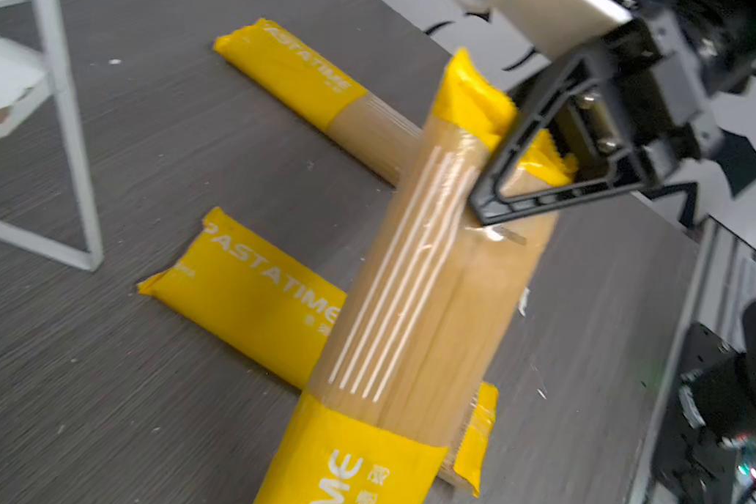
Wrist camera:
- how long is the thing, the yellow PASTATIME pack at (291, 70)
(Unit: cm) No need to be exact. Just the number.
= 14
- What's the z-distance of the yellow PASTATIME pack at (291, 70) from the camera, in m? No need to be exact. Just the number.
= 0.53
